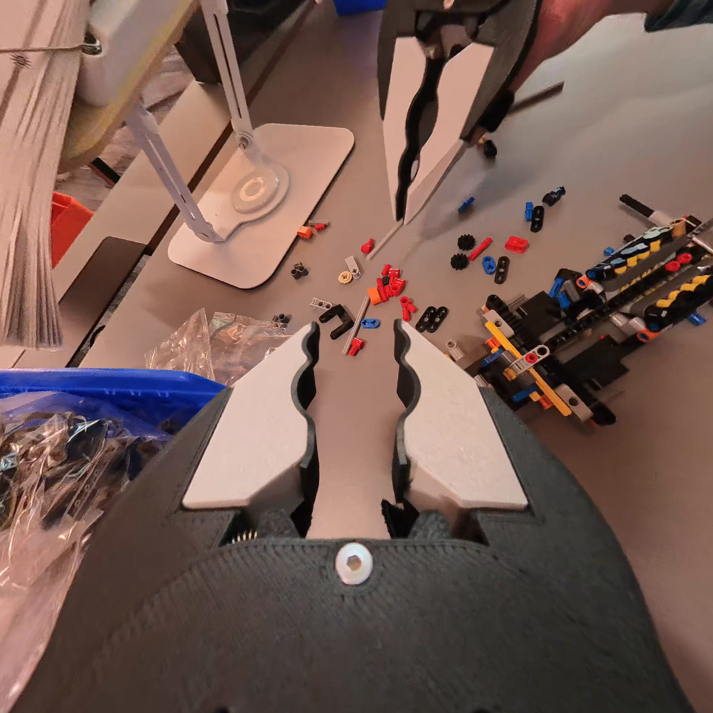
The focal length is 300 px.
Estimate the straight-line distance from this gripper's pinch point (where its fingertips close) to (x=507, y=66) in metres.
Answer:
0.160

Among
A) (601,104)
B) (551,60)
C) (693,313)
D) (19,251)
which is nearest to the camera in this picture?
(19,251)

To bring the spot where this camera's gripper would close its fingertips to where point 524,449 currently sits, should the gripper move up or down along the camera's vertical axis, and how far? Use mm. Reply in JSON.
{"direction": "down", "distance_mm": 38}

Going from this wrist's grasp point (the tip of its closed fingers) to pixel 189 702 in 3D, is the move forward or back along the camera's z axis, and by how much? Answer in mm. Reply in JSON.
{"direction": "back", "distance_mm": 115}

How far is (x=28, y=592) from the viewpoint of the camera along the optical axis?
5.57 inches

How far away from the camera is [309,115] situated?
38.6 cm

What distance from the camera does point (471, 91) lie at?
0.171 m

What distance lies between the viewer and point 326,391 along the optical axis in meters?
0.245

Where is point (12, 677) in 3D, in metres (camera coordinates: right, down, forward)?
(-0.149, 0.139, 0.130)

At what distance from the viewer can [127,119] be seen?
21.1cm

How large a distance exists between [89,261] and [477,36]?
19.76 inches

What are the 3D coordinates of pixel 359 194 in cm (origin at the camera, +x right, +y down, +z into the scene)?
(0.3, -17.0, 31.3)

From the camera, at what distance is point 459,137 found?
18.4 cm

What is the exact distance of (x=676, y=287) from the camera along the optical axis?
0.583 ft

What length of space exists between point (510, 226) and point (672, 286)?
115mm

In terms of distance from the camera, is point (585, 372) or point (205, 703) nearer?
point (205, 703)

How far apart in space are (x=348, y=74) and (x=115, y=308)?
0.424 meters

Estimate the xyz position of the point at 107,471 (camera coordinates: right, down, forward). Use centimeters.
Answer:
(-13.3, 6.1, 16.0)

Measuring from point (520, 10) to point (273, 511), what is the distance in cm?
24.1

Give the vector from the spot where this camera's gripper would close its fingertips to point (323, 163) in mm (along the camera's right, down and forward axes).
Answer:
(-38, -204, 189)

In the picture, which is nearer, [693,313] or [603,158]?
[693,313]

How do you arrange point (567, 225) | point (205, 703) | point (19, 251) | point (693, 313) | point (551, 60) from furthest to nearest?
point (551, 60) > point (567, 225) > point (693, 313) > point (19, 251) > point (205, 703)

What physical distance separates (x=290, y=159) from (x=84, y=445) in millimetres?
355

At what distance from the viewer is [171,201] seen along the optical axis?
40.7 centimetres

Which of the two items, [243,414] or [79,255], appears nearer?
[243,414]

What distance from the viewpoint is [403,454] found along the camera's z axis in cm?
7.2

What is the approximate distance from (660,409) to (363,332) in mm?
199
